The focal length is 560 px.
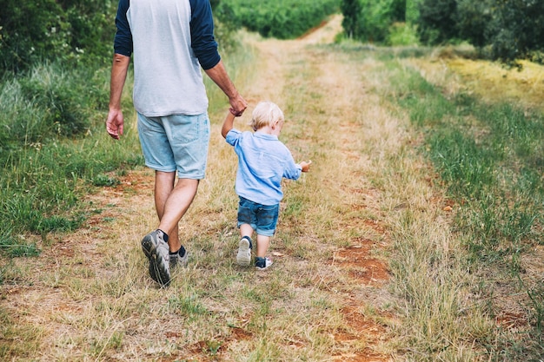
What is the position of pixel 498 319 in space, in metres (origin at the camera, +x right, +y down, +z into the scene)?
(1.51, 0.93, 3.71)

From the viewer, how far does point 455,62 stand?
17891 millimetres

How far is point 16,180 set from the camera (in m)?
5.72

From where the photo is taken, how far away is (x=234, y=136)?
4.40 metres

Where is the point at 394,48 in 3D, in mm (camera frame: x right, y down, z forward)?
(5397, -5877, 24578)

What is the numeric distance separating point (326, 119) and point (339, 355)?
6.79 meters

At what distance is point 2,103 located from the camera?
7.30 m

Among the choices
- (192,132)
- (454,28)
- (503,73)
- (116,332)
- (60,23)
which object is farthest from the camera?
(454,28)

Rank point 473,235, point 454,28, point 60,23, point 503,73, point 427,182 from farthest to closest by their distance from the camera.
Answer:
1. point 454,28
2. point 503,73
3. point 60,23
4. point 427,182
5. point 473,235

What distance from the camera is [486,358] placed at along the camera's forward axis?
3.25 meters

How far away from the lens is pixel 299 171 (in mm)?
4434

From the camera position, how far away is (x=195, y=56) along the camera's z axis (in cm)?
404

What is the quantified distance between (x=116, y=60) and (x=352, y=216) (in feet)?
9.14

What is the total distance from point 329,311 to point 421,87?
30.6ft

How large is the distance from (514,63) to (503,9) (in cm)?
126

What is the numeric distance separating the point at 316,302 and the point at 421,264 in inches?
37.8

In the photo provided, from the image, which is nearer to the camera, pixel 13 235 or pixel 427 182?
pixel 13 235

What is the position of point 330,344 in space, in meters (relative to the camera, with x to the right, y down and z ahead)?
(0.36, 1.00, 3.39)

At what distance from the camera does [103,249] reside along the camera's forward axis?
183 inches

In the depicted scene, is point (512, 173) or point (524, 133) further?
point (524, 133)

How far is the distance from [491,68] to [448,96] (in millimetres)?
5343

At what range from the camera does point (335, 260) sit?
15.3 feet

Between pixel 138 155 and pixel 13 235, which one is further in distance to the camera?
pixel 138 155
